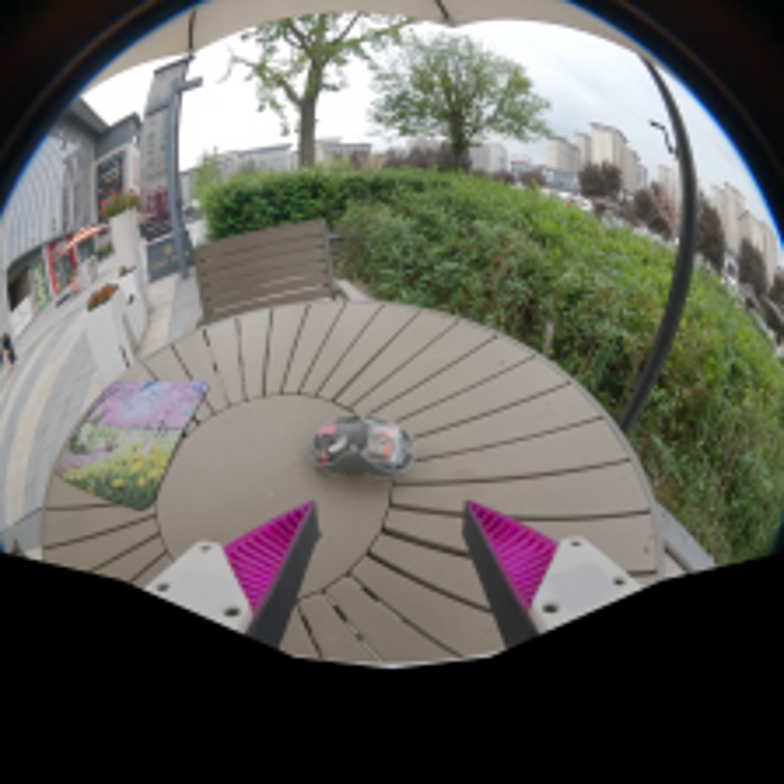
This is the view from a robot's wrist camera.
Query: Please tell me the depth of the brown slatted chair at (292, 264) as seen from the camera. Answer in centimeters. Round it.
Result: 98 cm
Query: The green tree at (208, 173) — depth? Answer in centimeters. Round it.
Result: 328 cm
